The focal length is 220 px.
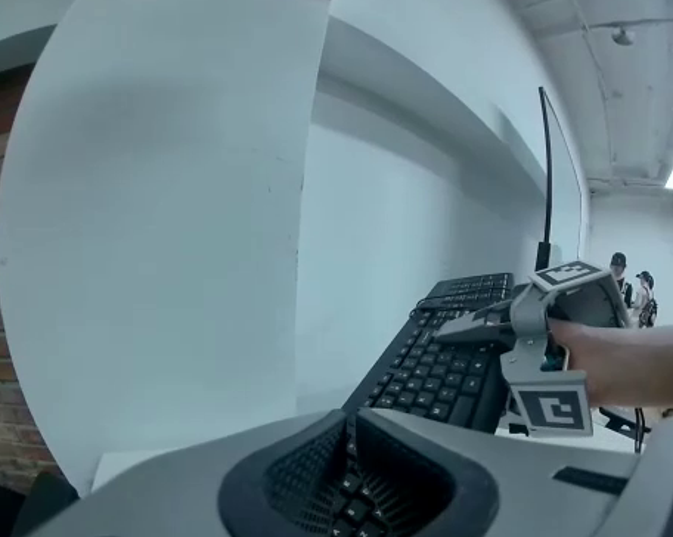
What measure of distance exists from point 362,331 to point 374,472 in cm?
52.4

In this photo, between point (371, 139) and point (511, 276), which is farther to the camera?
point (371, 139)

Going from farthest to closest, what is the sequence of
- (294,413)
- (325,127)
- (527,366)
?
(325,127), (294,413), (527,366)

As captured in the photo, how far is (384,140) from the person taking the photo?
1.849 ft

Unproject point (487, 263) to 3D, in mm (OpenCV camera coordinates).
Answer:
(678, -41, 888)

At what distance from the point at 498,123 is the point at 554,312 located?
0.748 metres

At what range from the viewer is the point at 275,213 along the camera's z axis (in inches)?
10.72

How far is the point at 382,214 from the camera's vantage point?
58.2 cm

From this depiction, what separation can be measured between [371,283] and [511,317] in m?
0.432

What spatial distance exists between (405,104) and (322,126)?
0.264 metres

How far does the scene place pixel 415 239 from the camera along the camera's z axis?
64.8 cm

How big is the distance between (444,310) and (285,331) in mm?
232

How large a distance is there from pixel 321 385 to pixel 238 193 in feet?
1.652

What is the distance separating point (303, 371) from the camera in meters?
0.515

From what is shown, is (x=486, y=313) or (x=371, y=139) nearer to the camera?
(x=486, y=313)

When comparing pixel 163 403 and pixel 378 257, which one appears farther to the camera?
pixel 378 257

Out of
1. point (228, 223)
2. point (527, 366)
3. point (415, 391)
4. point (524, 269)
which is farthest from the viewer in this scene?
point (524, 269)

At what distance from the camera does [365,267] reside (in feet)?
1.874

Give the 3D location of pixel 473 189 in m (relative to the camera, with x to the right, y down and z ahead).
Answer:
(0.523, -0.323, 0.777)

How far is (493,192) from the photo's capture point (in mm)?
862

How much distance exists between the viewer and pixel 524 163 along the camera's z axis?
2.273 feet

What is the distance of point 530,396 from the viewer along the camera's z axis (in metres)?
0.110

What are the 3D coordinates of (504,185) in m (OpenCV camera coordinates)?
(0.793, -0.430, 0.905)
